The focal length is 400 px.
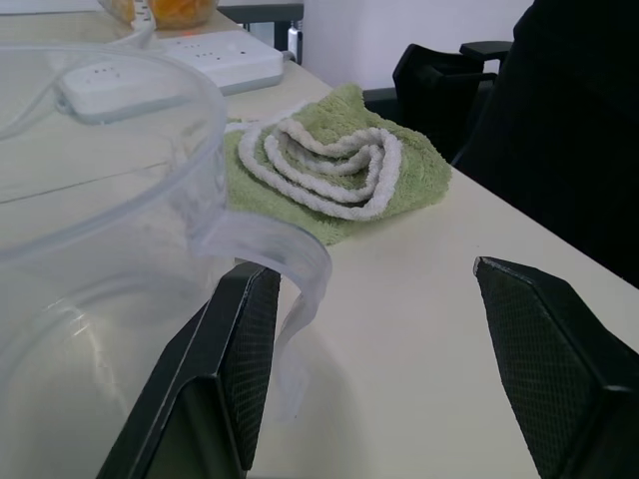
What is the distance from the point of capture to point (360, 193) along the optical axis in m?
0.21

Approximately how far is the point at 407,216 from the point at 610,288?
11.8 cm

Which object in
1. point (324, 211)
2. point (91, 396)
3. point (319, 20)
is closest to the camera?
point (91, 396)

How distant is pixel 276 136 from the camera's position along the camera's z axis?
0.828 ft

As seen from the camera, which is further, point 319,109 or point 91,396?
point 319,109

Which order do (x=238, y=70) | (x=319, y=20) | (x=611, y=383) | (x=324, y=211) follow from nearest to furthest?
(x=611, y=383) → (x=324, y=211) → (x=238, y=70) → (x=319, y=20)

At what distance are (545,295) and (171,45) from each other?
390mm

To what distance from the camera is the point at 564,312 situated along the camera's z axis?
67 millimetres

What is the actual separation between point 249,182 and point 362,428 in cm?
14.6

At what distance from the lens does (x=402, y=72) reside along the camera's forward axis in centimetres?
66.8

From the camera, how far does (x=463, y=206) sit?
26.7 cm

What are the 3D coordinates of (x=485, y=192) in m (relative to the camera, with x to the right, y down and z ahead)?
(0.123, -0.036, 0.284)

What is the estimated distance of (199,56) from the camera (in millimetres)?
348

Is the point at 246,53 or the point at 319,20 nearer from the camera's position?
the point at 246,53

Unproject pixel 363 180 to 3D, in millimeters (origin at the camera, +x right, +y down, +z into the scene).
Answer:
(28, -35, 227)

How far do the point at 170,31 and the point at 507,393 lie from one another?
18.98 inches

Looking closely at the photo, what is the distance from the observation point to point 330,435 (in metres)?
0.14

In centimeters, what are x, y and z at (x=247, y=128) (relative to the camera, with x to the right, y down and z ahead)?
(-4.6, -7.6, 26.6)

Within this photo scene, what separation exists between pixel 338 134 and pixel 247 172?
0.06m

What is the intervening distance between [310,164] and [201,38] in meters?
0.22

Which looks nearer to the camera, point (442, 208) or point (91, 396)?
point (91, 396)

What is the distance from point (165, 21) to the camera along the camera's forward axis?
419 millimetres

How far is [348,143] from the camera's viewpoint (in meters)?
0.23
